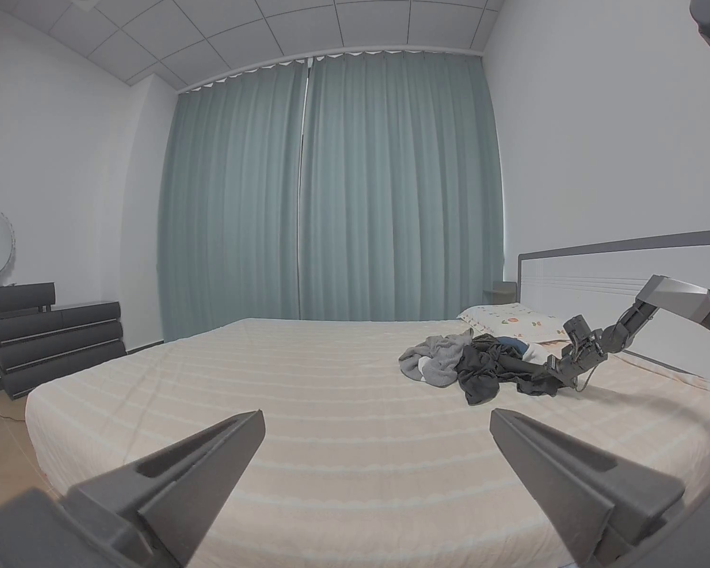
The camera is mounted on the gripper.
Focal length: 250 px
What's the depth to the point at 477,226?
184.9 centimeters.
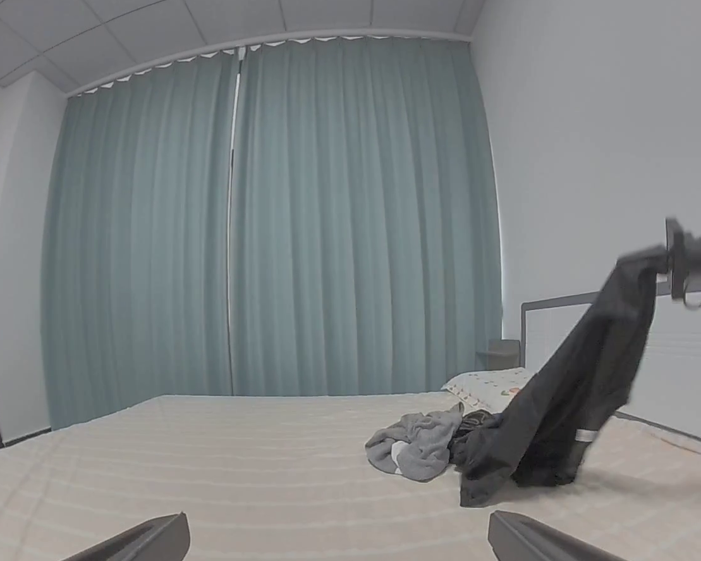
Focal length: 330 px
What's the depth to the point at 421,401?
138.0 centimeters.
